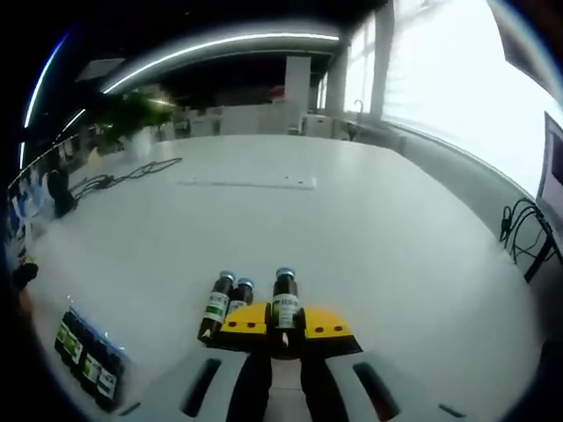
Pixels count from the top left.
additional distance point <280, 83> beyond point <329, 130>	1191 millimetres
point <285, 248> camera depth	210 millimetres
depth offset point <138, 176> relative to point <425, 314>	276 millimetres
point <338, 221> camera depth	258 millimetres
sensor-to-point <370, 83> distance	1896 millimetres
